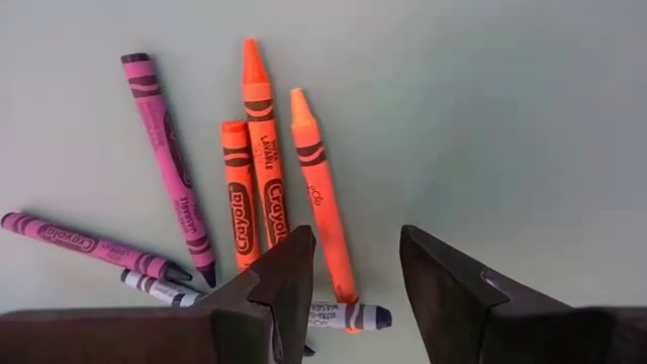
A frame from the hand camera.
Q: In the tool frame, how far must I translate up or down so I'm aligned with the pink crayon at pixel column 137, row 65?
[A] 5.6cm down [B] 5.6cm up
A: B
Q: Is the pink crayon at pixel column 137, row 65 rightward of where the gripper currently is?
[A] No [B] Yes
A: A
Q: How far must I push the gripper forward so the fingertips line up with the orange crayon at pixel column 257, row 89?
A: 0.7cm
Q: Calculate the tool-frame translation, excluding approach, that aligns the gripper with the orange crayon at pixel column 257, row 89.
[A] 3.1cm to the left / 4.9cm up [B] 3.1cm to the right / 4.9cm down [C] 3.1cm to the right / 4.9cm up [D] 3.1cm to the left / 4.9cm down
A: A
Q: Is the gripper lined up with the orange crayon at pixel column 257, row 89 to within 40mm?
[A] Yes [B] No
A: B
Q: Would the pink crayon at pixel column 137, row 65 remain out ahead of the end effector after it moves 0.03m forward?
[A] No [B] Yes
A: A
